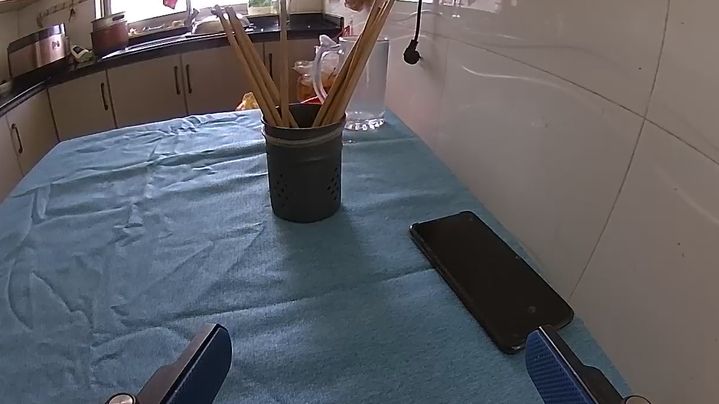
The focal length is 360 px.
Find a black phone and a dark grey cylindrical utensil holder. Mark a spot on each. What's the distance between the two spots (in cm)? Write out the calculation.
Black phone: pixel (510, 300), depth ≈ 27.2 cm
Dark grey cylindrical utensil holder: pixel (304, 160), depth ≈ 31.8 cm
Offset across the image ≈ 20.9 cm
Depth offset = 31.8 - 27.2 = 4.6 cm
Total distance = sqrt(offset across the image^2 + depth offset^2) = sqrt(20.9^2 + 4.6^2) = 21.4 cm
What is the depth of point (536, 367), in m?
0.10
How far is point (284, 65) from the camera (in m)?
1.41
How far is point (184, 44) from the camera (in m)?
1.23
